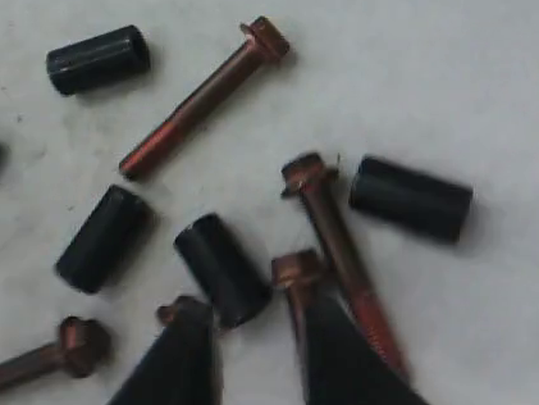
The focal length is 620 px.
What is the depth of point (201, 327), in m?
0.103
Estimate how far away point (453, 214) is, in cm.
18.7
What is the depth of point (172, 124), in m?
0.225
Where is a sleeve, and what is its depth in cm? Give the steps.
Position in the image: (220, 267)
Edge pixels: (194, 220), (252, 318)
Span in the image = √((252 - 194)² + (318 - 220)²) = 114 px
Real span ≈ 3.7 cm
Distance = focal length × real span / span in the image = 620 × 3.7 / 114 = 20.1 cm
